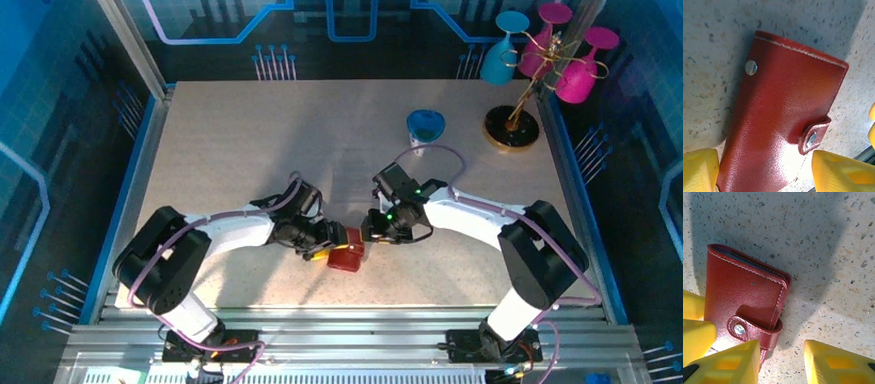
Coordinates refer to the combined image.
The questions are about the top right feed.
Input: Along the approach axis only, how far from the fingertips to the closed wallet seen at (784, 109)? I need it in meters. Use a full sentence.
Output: Counting only the direction the gripper points, the closed wallet seen at (784, 109) is ahead of the jaw tips by 0.006 m.
